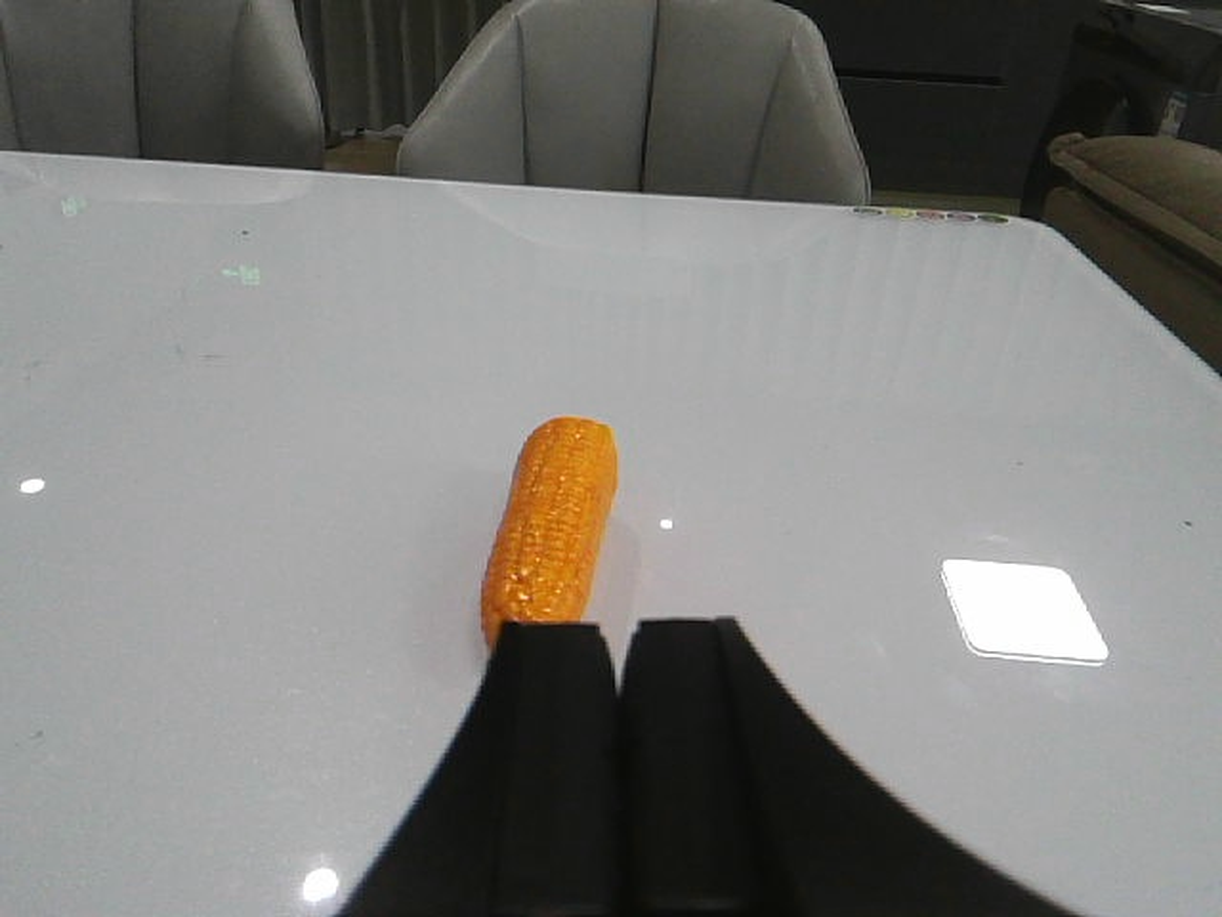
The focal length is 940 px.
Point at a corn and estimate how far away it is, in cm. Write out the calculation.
Position in the image: (550, 522)
Edge pixels: (501, 523), (599, 547)
Span in pixels = sqrt((599 - 501)^2 + (547 - 523)^2) = 101 px
True span: about 3.9 cm
Distance = focal length * true span / span in pixels = 940 * 3.9 / 101 = 36.3 cm
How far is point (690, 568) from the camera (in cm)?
39.9
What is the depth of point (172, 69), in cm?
113.2
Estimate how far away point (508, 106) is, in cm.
100.9
